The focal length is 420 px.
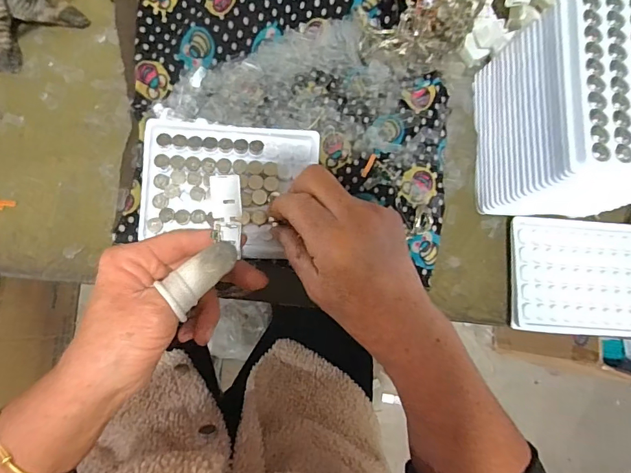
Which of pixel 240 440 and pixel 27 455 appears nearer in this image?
pixel 27 455

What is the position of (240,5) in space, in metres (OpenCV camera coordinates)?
(-0.063, -0.184, 0.349)

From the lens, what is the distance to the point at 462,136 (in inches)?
15.88

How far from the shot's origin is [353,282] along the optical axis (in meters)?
0.25

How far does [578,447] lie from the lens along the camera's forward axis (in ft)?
3.62

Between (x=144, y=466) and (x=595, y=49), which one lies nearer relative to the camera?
(x=144, y=466)

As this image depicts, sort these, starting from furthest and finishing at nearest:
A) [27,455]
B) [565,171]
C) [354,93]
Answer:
[354,93], [565,171], [27,455]

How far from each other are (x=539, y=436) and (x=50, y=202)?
3.976 ft

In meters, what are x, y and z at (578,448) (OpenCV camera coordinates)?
(0.640, 0.529, 1.103)

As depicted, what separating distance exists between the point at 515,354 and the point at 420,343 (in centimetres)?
91.9

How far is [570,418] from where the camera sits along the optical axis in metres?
1.12

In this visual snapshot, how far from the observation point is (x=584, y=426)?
1.11 m

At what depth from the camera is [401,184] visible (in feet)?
1.24

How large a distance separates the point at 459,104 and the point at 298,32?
6.18 inches

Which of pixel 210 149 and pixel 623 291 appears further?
pixel 623 291

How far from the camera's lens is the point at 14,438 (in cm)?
21.8

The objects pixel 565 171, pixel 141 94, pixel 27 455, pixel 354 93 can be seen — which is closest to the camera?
pixel 27 455

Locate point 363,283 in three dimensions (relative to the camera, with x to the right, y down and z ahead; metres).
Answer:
(0.026, 0.028, 0.250)

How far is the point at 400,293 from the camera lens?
0.854 ft

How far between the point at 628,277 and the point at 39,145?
507 mm

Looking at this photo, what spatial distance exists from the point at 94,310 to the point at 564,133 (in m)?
0.33

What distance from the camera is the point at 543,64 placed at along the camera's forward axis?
0.34 m

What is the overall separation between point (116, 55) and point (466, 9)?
294mm
